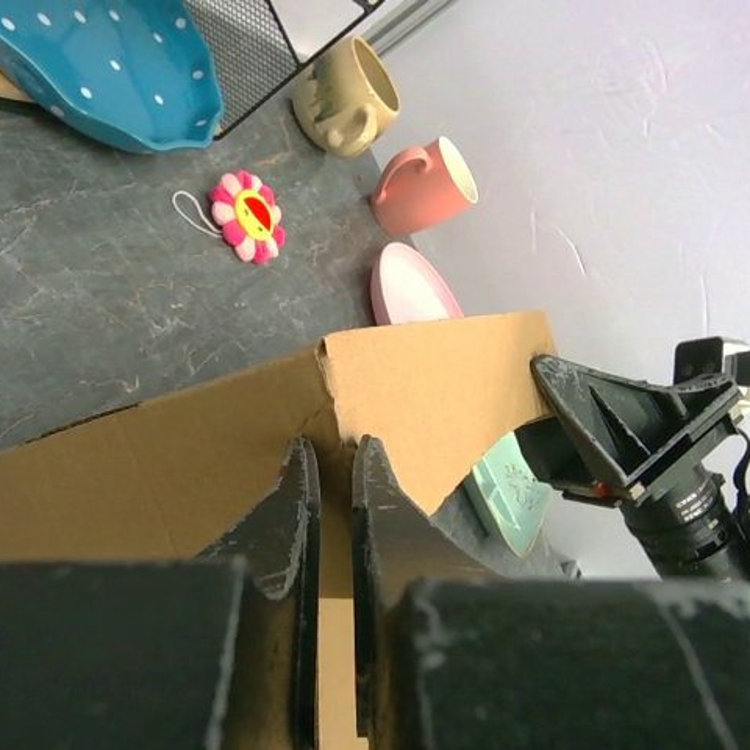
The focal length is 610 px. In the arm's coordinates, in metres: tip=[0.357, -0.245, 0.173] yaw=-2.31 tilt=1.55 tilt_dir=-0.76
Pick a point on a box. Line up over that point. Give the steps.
Box: at (146, 480)
Spot straight below the gripper: (341, 453)
Offset right in the picture ≈ -0.015 m
Offset up in the picture ≈ 0.006 m (measured parallel to the ground, though from here the point appears below the landing spot)
Picture right, in the arm's axes = (cos(yaw), sin(yaw)) = (cos(-2.31), sin(-2.31)) = (-0.674, -0.739)
Picture up, in the arm's axes = (-sin(yaw), cos(yaw)) = (0.739, -0.674)
Move = offset right · picture right + offset up · picture up = -0.015 · (-0.674, -0.739) + 0.006 · (0.739, -0.674) = (0.015, 0.007) m
Goal = tip + move = (0.357, -0.245) + (0.015, 0.007) = (0.372, -0.238) m
Distance to move = √(0.015² + 0.007²) = 0.017 m
Lined up already (within 0.02 m)? 0.017 < 0.02, so yes
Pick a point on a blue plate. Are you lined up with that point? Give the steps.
Blue plate: at (122, 69)
Spot straight below the gripper: (341, 453)
Offset right in the picture ≈ -0.046 m
Offset up in the picture ≈ 0.314 m
Picture right, in the arm's axes = (cos(yaw), sin(yaw)) = (cos(-2.31), sin(-2.31)) = (-0.674, -0.739)
Picture up, in the arm's axes = (-sin(yaw), cos(yaw)) = (0.739, -0.674)
Move = offset right · picture right + offset up · picture up = -0.046 · (-0.674, -0.739) + 0.314 · (0.739, -0.674) = (0.263, -0.178) m
Goal = tip + move = (0.357, -0.245) + (0.263, -0.178) = (0.620, -0.423) m
Distance to move = √(0.263² + (-0.178)²) = 0.318 m
Lined up (within 0.02 m)? 0.318 ≥ 0.02, so no
